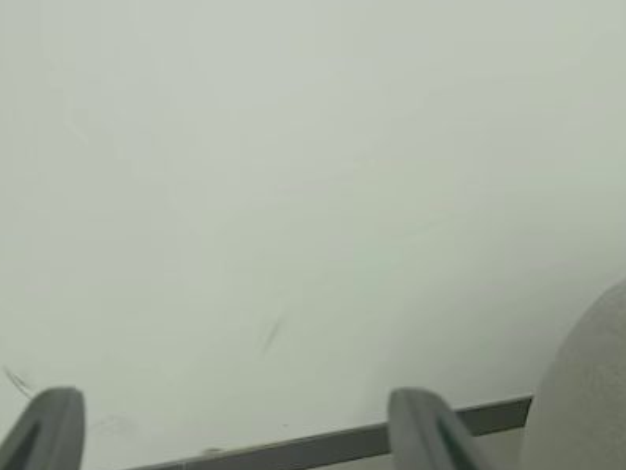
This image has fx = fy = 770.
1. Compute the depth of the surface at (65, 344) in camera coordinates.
738 mm
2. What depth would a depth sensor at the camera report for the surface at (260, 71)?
722 mm
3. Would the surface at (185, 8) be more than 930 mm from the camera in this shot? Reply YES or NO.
NO
